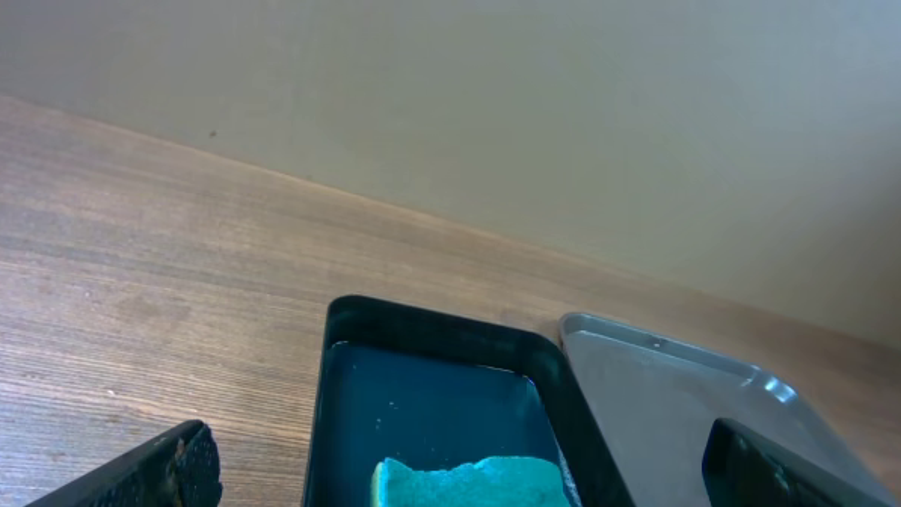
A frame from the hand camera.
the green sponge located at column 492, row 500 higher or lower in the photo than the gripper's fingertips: lower
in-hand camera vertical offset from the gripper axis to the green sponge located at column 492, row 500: down by 0.149 m
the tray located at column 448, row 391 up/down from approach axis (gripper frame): down by 0.167 m
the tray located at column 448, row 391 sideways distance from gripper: left by 0.009 m
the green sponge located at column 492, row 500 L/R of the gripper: right
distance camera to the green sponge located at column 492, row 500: 0.258 m
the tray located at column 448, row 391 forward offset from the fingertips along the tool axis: 0.217 m
